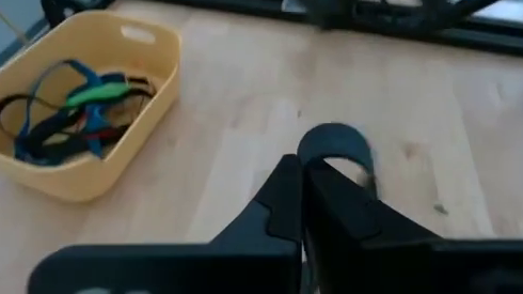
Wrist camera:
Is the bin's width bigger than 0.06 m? yes
